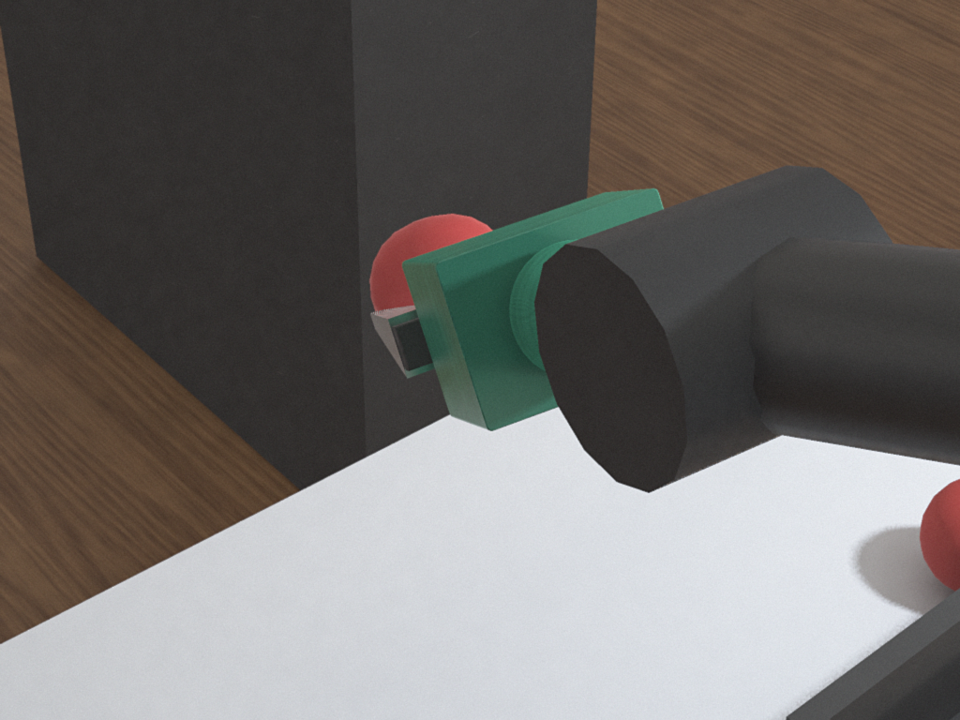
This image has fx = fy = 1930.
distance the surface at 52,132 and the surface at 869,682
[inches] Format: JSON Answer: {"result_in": 68.7}
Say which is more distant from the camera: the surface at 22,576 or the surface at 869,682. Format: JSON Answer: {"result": "surface at 22,576"}
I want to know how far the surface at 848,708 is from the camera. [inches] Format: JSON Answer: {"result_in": 31.7}
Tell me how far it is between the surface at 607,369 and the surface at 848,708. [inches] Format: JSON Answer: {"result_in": 14.5}
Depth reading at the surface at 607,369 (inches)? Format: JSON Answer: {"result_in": 19.2}
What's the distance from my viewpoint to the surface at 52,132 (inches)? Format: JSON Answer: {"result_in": 93.0}
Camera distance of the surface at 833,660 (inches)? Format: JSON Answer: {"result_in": 36.4}
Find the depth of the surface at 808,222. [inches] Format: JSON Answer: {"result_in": 19.1}
